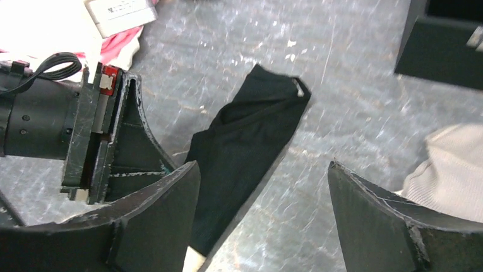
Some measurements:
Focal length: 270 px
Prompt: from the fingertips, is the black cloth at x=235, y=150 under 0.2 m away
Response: yes

